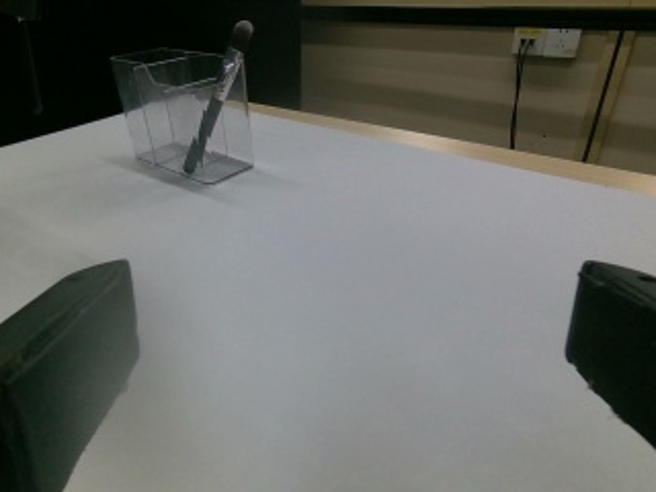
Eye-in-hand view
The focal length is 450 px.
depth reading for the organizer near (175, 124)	15.2 in
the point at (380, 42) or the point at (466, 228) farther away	The point at (380, 42)
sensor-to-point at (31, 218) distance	13.9 in
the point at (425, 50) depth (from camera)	58.4 in
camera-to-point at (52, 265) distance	11.6 in
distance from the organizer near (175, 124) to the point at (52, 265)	6.3 in
